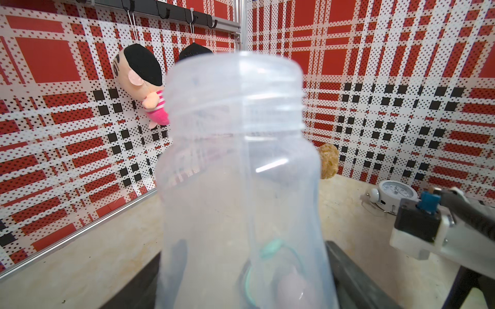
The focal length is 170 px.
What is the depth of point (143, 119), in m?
0.509
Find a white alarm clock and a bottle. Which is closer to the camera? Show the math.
White alarm clock: at (385, 195), depth ≈ 44.1 cm
Bottle: at (265, 197), depth ≈ 6.6 cm
Compare the depths: 6.6 < 44.1
Closer to the camera: bottle
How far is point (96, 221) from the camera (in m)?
0.452
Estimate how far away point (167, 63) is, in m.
0.522
